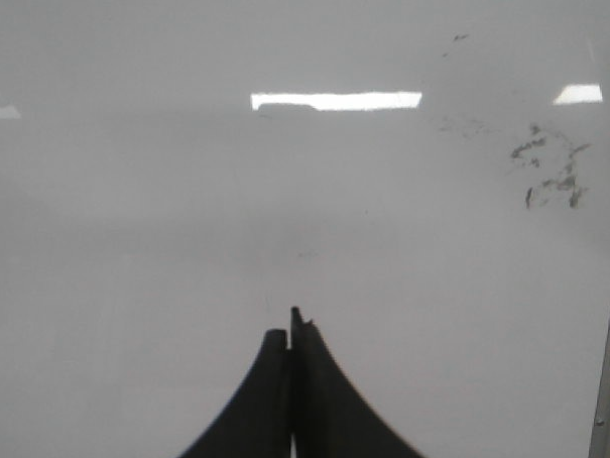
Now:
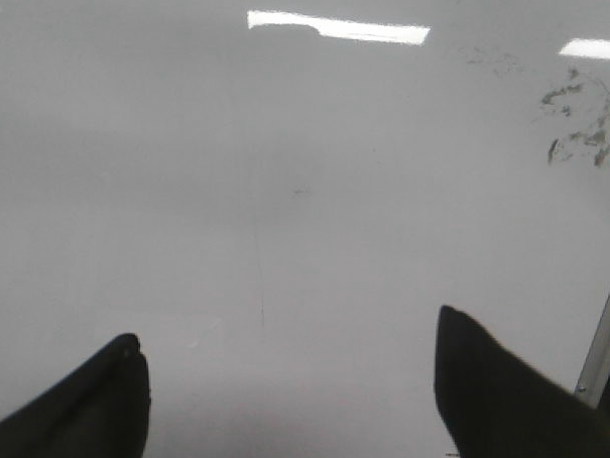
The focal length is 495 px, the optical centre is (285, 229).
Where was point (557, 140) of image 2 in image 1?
[531, 188]
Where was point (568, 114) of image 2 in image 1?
[537, 165]
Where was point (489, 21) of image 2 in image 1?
[452, 93]
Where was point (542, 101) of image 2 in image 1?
[512, 156]
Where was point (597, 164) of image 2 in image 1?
[572, 206]
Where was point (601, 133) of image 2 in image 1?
[571, 179]
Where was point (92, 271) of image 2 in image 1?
[120, 347]
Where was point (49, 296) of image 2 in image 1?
[82, 374]
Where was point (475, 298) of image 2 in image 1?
[480, 341]
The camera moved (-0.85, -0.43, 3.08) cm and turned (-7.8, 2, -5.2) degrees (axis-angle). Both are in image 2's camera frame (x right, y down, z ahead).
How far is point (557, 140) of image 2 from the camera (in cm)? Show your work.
In image 1: (531, 188)
Lens distortion: small
Without the rotation = (531, 188) rotated by (7.8, -2, 5.2) degrees = (520, 142)
Shift in x = 520 - 557 = -37 px
Pixels from centre = 520 - 285 = 235 px
Depth = (focal length * move right - pixels from centre * move ahead) / shift = (495 * (-0.85) - 235 * 3.08) / (-37) = (-420.75 - 723.8) / (-37) = -1144.55 / (-37) = 30.9 cm
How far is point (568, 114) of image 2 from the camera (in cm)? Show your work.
In image 1: (537, 165)
Lens distortion: small
Without the rotation = (537, 165) rotated by (7.8, -2, 5.2) degrees = (529, 119)
Shift in x = 529 - 568 = -39 px
Pixels from centre = 529 - 285 = 244 px
Depth = (focal length * move right - pixels from centre * move ahead) / shift = (495 * (-0.85) - 244 * 3.08) / (-39) = (-420.75 - 751.52) / (-39) = -1172.27 / (-39) = 30.1 cm
